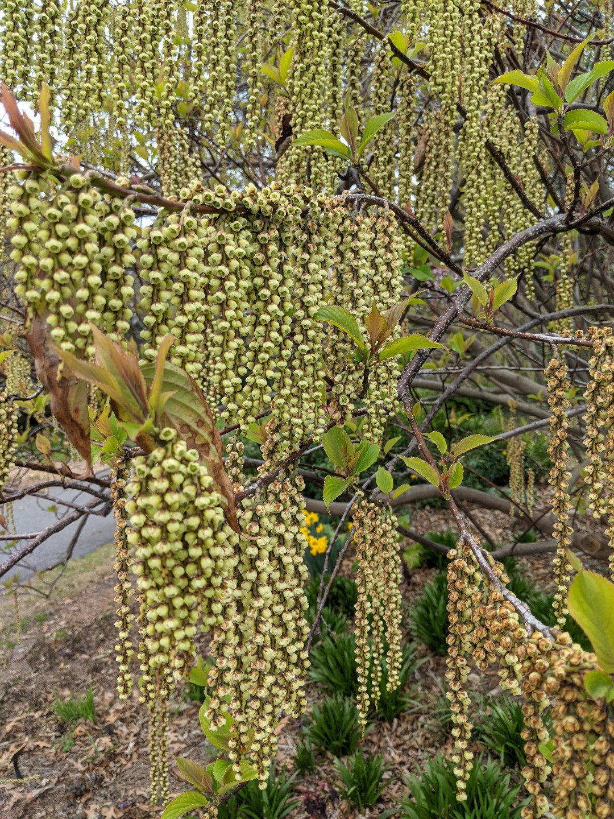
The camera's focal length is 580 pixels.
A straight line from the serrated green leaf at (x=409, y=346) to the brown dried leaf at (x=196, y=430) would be 11.6 centimeters long.
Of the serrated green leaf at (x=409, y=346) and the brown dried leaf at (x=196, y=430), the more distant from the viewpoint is the serrated green leaf.
